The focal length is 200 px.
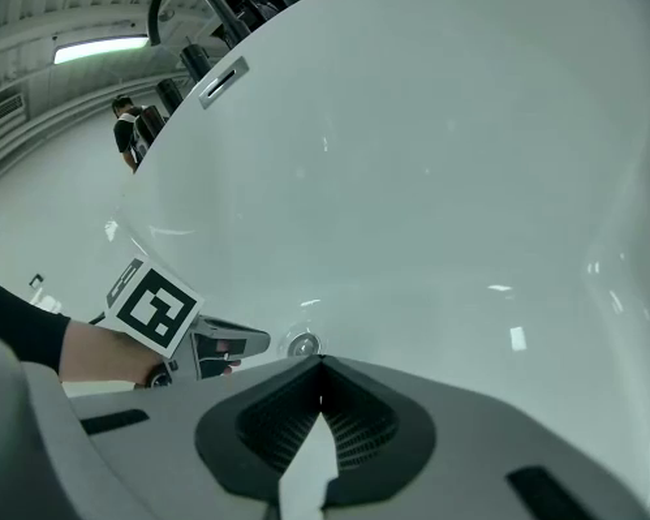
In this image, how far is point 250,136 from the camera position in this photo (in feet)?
0.854

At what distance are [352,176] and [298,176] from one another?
0.259 feet

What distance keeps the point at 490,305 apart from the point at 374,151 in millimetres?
268

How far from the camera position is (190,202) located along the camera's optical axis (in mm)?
375

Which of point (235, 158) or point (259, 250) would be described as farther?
point (259, 250)

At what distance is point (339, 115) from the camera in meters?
0.214

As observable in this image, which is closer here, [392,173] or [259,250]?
[392,173]

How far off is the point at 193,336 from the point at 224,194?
0.271 meters

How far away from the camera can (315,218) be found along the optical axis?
306 mm

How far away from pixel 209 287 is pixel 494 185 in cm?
66.7

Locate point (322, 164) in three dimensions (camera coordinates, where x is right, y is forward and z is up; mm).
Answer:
(-3, 257, 131)

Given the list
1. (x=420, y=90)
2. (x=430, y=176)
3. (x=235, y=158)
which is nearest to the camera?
(x=420, y=90)

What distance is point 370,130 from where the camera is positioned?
0.705 feet

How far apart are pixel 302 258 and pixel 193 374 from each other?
25.0 cm

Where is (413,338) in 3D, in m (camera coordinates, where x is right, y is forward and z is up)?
(0.147, 0.300, -0.129)

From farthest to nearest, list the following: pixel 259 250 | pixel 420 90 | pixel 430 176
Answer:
pixel 259 250, pixel 430 176, pixel 420 90

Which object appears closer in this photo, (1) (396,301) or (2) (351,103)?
(2) (351,103)

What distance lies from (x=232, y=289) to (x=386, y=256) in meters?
0.396

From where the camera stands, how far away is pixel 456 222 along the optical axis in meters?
0.236

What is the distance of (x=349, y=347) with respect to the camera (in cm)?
34.6

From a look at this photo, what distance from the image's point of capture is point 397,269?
29.9cm

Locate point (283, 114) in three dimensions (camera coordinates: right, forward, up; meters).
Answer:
(-0.056, 0.230, 0.199)

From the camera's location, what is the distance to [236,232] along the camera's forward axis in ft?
1.242
